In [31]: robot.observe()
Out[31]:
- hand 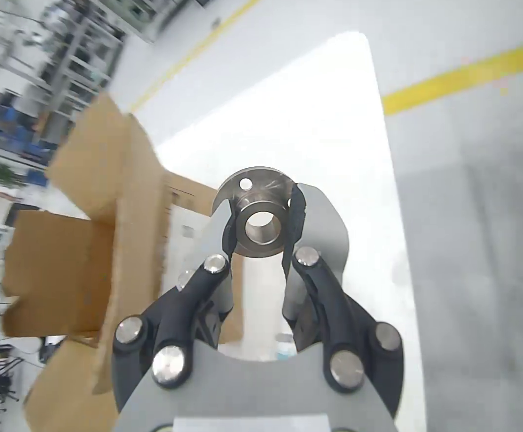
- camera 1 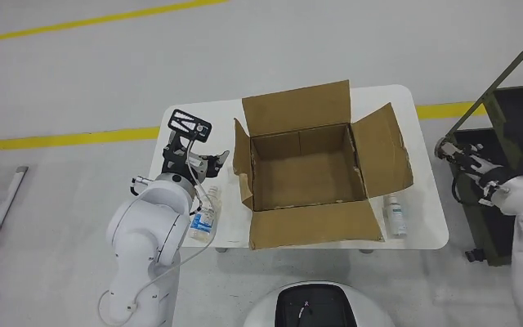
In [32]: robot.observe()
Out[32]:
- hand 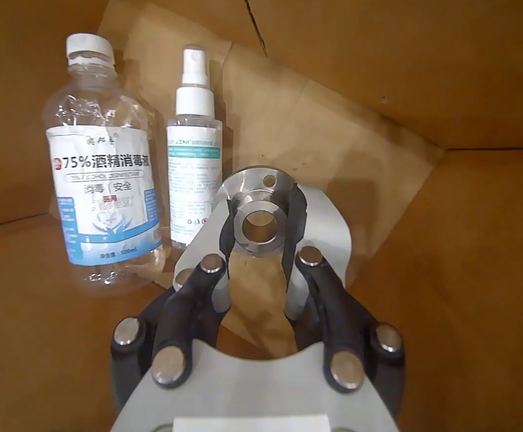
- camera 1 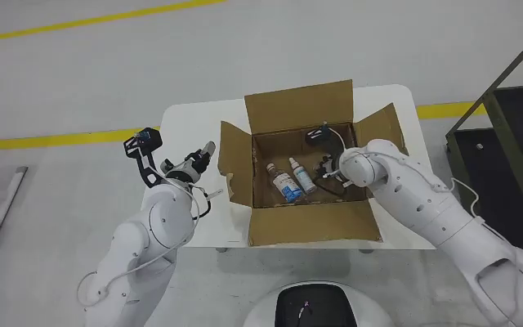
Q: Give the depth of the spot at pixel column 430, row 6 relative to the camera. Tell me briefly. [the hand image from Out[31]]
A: Looks like 91.6 cm.
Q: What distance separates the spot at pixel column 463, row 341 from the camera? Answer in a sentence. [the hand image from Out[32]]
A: That's 8.2 cm.
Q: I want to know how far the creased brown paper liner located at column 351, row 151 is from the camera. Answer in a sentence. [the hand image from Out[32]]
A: I'd say 16.6 cm.
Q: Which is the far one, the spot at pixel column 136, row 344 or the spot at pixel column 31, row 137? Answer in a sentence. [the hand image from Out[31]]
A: The spot at pixel column 31, row 137 is the farther one.
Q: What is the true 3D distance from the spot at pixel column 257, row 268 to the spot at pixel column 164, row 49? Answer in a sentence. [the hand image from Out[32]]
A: My estimate is 19.0 cm.
